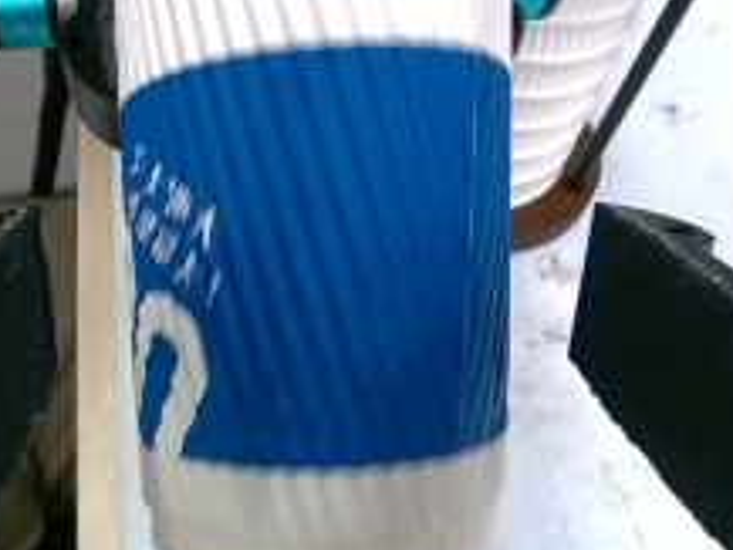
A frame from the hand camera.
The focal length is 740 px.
Question: Report the depth value at the cup @ (319, 275).
Answer: About 3.7 in.

Question: Judge whether the point at (315, 379) lies more than 2.4 in away from the camera. (Y/N)
Answer: Y

Question: What's the camera depth reading for the point at (190, 359)?
Answer: Estimated at 3.8 in.

Question: how far away is the point at (292, 349) from the camera in this shot
Answer: Maybe 3.7 in.

Question: What's the straight distance from the point at (717, 173) over to the point at (177, 339)?
Answer: Approximately 12.2 in.

